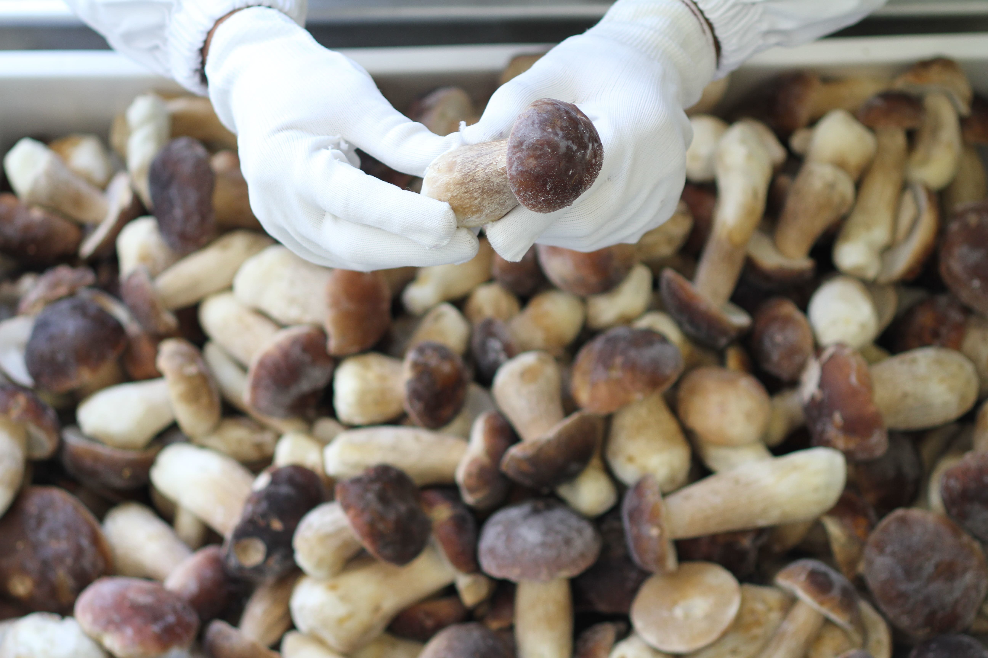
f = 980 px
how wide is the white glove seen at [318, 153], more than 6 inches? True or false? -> False.
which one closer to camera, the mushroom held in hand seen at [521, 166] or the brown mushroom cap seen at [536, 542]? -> The mushroom held in hand.
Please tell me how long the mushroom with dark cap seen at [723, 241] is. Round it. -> 6 inches.
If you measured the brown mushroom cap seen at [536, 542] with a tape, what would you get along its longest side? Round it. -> 3 inches.
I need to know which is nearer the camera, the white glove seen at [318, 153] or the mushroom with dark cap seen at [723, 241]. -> The white glove.
